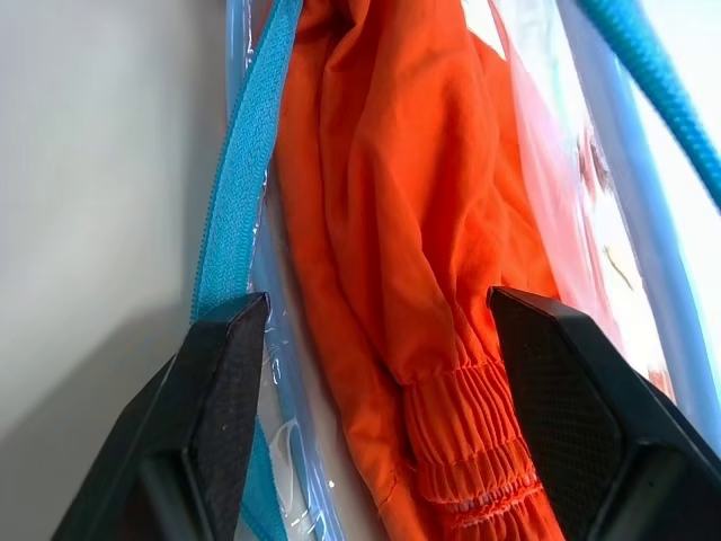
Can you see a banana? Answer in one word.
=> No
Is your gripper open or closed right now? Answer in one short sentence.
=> My gripper is open.
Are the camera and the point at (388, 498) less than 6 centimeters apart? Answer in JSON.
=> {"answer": false}
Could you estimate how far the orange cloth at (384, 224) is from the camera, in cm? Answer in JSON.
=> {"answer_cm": 10.6}
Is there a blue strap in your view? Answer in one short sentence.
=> Yes, there is a blue strap in view.
